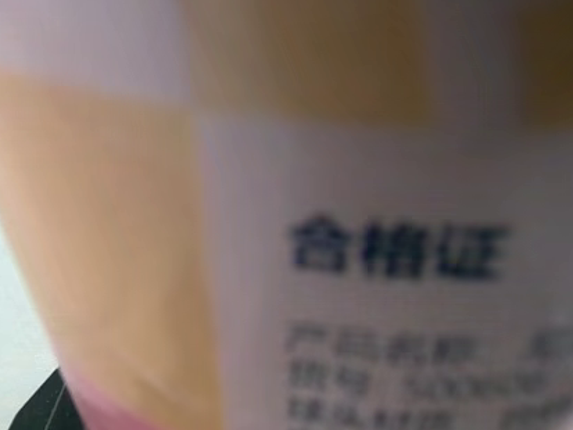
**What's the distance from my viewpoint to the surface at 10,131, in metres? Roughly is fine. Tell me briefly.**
From the viewpoint of this photo, the surface at 10,131 is 0.06m away.

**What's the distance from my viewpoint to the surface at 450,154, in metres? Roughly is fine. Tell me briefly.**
From the viewpoint of this photo, the surface at 450,154 is 0.05m away.

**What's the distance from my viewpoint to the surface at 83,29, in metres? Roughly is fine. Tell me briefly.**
From the viewpoint of this photo, the surface at 83,29 is 0.06m away.

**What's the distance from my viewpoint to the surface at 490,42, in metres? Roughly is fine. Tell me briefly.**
From the viewpoint of this photo, the surface at 490,42 is 0.05m away.

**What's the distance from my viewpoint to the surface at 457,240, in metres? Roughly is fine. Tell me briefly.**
From the viewpoint of this photo, the surface at 457,240 is 0.05m away.

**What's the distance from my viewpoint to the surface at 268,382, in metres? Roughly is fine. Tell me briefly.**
From the viewpoint of this photo, the surface at 268,382 is 0.05m away.

